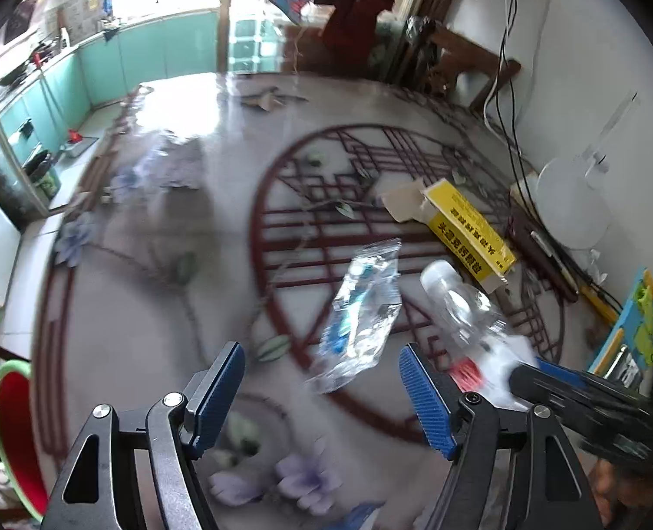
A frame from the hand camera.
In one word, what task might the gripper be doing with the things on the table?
Tidying
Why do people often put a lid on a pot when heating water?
A lid keeps the heat in, so the water boils sooner.
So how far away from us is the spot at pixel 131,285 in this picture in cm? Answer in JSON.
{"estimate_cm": 17.6}
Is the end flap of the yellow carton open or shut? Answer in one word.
Open
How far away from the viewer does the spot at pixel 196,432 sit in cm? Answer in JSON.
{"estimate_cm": 6.1}
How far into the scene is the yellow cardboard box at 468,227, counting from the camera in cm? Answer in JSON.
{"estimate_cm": 21.9}
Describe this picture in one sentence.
A black gripper with blue pads reaches over a shiny table decorated with flowers and a dark red lattice circle, where a yellow carton, a clear plastic packet and a clear plastic bottle are lying.
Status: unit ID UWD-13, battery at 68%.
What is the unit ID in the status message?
The unit ID is UWD-13.
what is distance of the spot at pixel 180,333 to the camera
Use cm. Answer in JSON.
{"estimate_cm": 16.9}
